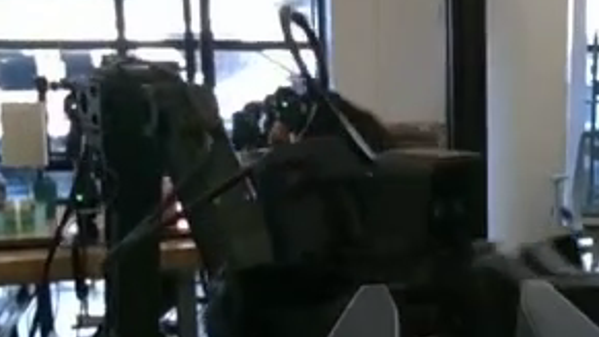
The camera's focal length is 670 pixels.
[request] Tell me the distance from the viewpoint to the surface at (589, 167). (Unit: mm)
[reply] 4112 mm.
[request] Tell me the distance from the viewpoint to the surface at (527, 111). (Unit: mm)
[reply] 4308 mm.
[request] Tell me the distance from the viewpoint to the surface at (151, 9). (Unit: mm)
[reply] 4693 mm.
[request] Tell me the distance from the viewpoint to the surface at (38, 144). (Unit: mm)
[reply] 2702 mm.
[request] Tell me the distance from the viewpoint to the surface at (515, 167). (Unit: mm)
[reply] 4325 mm.
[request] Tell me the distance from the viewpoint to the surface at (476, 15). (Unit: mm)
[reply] 671 mm.
